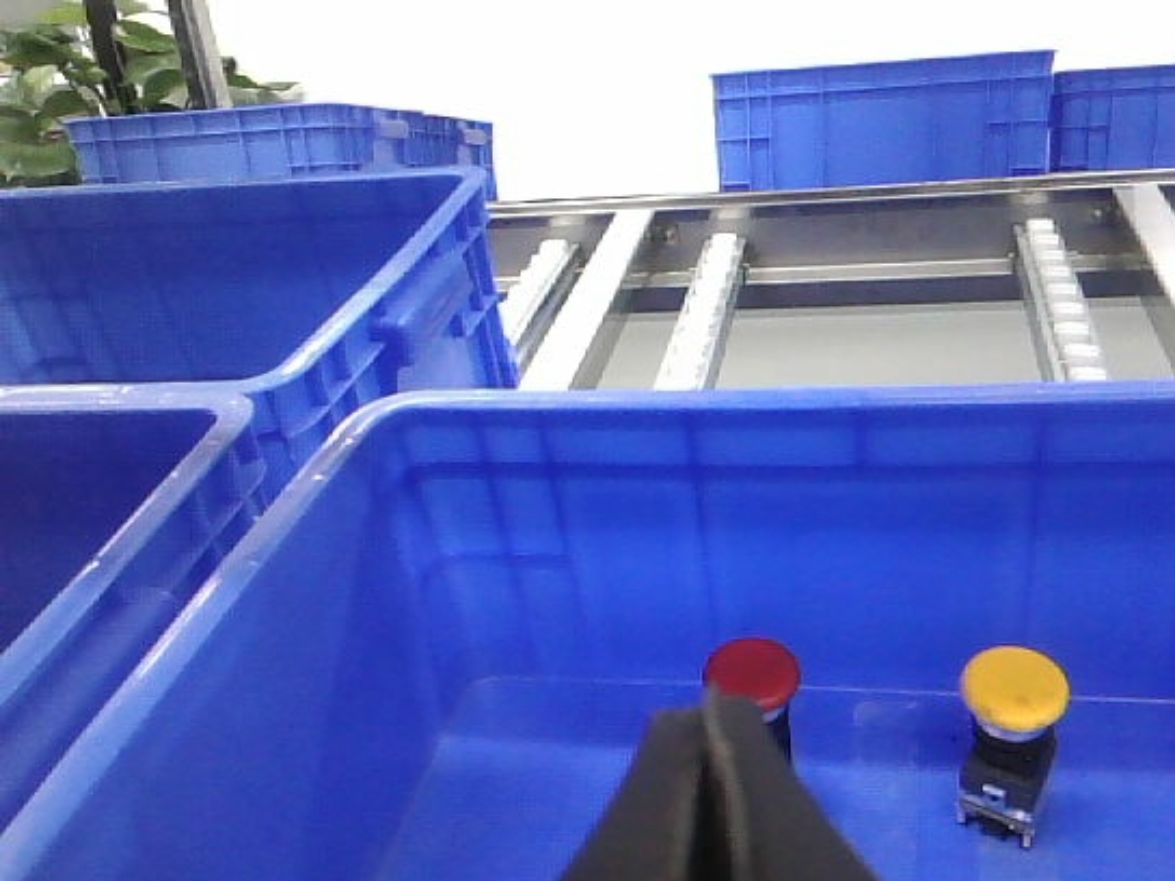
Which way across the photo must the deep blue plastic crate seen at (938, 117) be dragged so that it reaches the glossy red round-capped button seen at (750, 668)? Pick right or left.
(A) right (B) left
(B) left
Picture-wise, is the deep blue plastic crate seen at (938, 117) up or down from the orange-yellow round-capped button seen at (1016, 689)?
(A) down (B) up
(B) up
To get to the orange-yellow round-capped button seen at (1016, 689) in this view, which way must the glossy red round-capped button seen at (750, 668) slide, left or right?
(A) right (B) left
(A) right
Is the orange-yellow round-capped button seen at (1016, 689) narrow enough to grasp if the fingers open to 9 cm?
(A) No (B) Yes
(B) Yes
